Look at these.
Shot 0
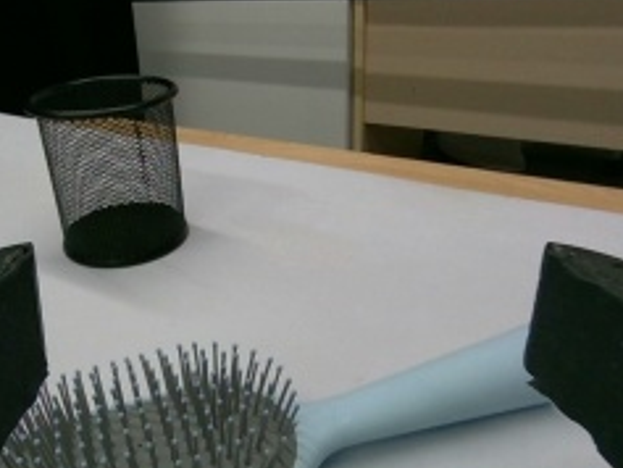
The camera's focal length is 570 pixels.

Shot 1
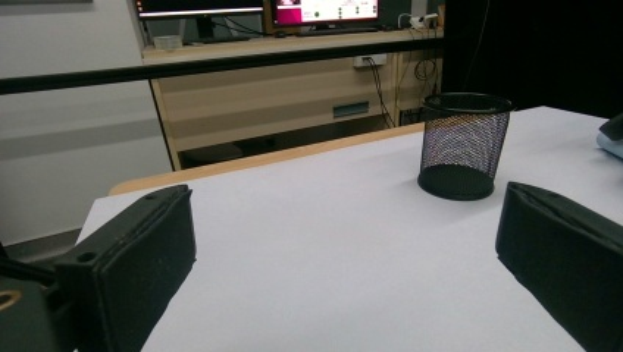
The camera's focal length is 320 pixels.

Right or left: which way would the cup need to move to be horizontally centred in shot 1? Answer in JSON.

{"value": "left"}

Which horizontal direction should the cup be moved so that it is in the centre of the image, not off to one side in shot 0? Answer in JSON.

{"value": "right"}

